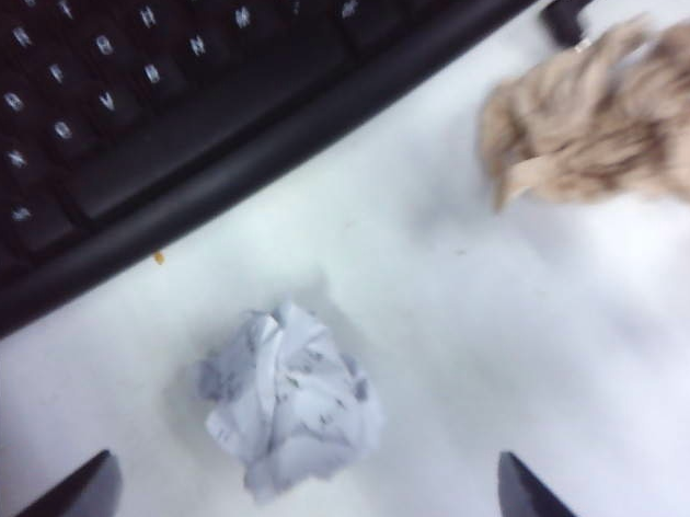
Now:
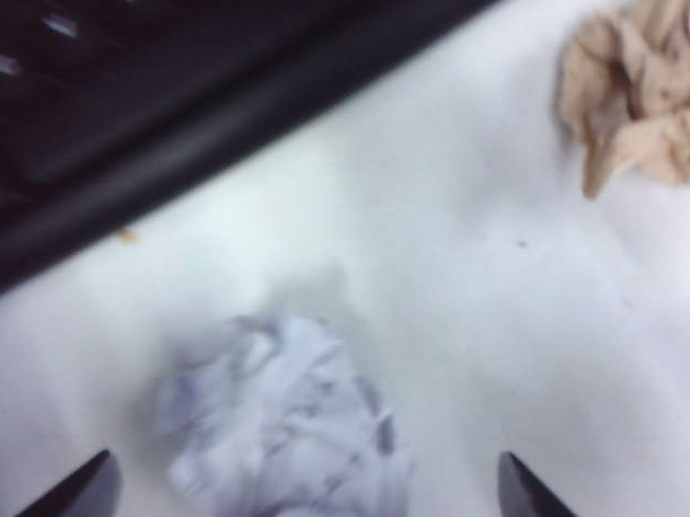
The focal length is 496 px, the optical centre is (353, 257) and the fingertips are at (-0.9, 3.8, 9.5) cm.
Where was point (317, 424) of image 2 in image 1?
[313, 379]
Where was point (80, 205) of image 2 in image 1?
[123, 234]
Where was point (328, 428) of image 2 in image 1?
[320, 383]
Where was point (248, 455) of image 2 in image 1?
[264, 401]
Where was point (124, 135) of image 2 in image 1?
[158, 180]
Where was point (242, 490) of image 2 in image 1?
[261, 427]
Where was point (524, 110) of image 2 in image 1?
[455, 154]
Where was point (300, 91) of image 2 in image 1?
[291, 144]
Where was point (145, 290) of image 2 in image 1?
[173, 298]
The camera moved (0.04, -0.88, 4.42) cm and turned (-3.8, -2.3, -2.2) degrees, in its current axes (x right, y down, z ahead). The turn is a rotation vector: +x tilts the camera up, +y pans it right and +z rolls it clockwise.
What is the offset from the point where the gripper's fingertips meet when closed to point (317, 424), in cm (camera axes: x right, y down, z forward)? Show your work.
Same point in image 1: (313, 379)
Lens distortion: small
Corrected for the turn = (313, 379) rotated by (3.8, 2.3, 2.2) degrees = (329, 343)
Shift in y = 343 - 424 = -81 px
Pixels from centre = 343 - 257 = 86 px
Depth = (focal length × move down - pixels from centre × move ahead) / shift = (496 × (-0.88) - 86 × 4.42) / (-81) = (-436.48 - 380.12) / (-81) = -816.6 / (-81) = 10.1 cm
Right of the camera = (x - centre x) × depth / focal length = (317 - 353) × 10.1 / 496 = -0.7 cm
Down from the camera = (y - centre y) × depth / focal length = (424 - 257) × 10.1 / 496 = 3.4 cm
From the fingertips = (right, down, depth) - fingertips = (-0.7, 3.4, 10.1) - (-0.9, 3.8, 9.5) = (0.2, -0.4, 0.6) cm
Would the fingertips close on that exact spot? maybe
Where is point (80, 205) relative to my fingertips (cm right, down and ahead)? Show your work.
Same point in image 1: (123, 234)
Lens distortion: small
Corrected for the turn = (123, 234) rotated by (3.8, 2.3, 2.2) degrees = (147, 193)
Shift in x = 147 - 80 = 67 px
Pixels from centre = 147 - 353 = -206 px
Depth = (focal length × move right - pixels from centre × move ahead) / shift = (496 × 0.04 - (-206) × 4.42) / 67 = (19.84 - (-910.52)) / 67 = 930.36 / 67 = 13.9 cm
Right of the camera = (x - centre x) × depth / focal length = (80 - 353) × 13.9 / 496 = -7.7 cm
Down from the camera = (y - centre y) × depth / focal length = (205 - 257) × 13.9 / 496 = -1.5 cm
From the fingertips = (right, down, depth) - fingertips = (-7.7, -1.5, 13.9) - (-0.9, 3.8, 9.5) = (-6.8, -5.3, 4.4) cm
Would the fingertips close on that exact spot? no
